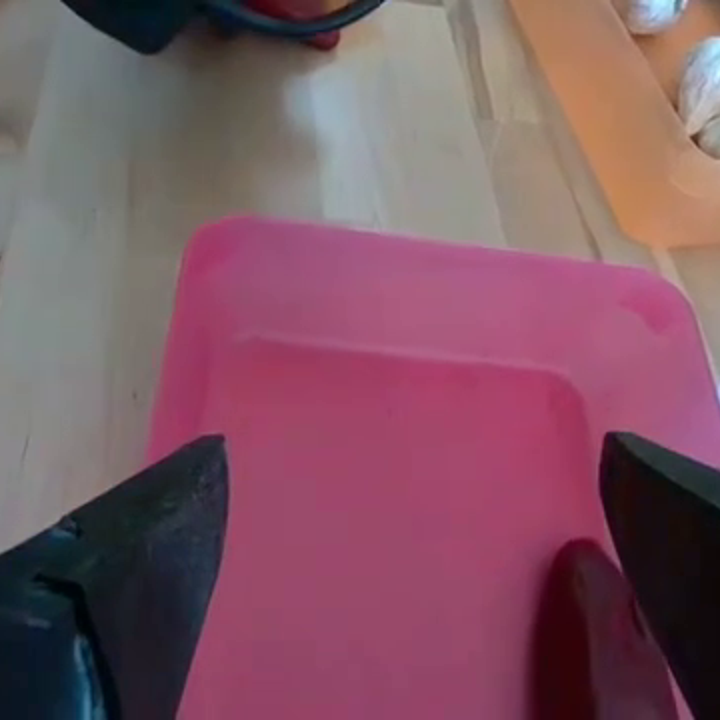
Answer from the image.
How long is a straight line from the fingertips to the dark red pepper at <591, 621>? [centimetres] 14.8cm
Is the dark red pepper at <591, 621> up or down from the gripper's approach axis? down
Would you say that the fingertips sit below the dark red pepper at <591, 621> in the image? no
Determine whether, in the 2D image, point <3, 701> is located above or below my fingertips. below
